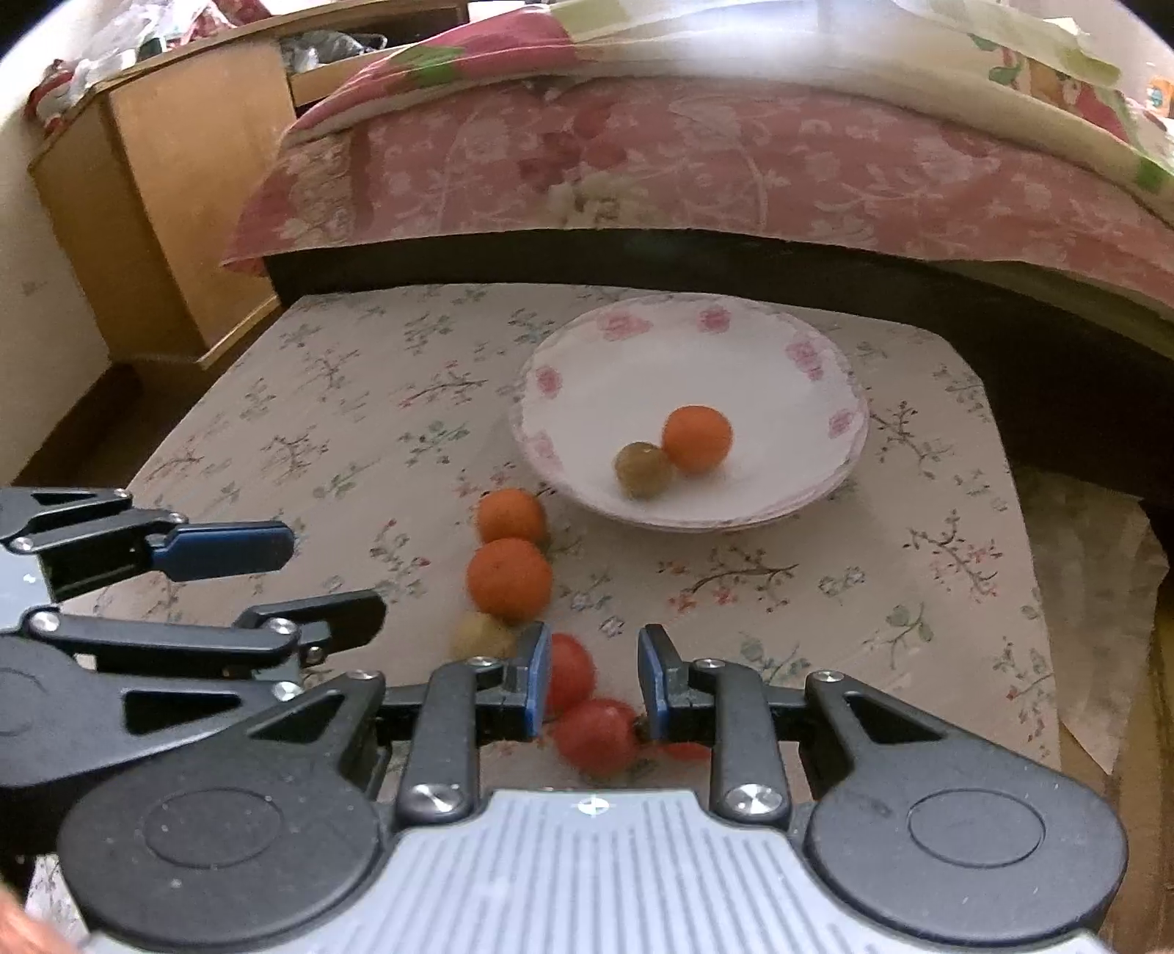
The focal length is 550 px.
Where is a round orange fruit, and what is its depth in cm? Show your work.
Location: (507, 577)
Edge pixels: (466, 580), (552, 580)
Size in the image = 552 - 466 = 86 px
Physical size ≈ 3.6 cm
Distance = focal length * physical size / size in the image = 550 * 3.6 / 86 = 23.0 cm
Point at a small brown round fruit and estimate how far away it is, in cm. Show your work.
Location: (642, 465)
Edge pixels: (630, 443), (656, 495)
Size in the image = sqrt((656 - 630)^2 + (495 - 443)^2) = 58 px
Physical size ≈ 2.7 cm
Distance = focal length * physical size / size in the image = 550 * 2.7 / 58 = 25.6 cm
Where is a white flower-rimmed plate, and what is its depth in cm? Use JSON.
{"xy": [601, 385], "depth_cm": 31.1}
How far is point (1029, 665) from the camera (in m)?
0.180
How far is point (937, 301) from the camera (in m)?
0.314
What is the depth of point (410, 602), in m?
0.243
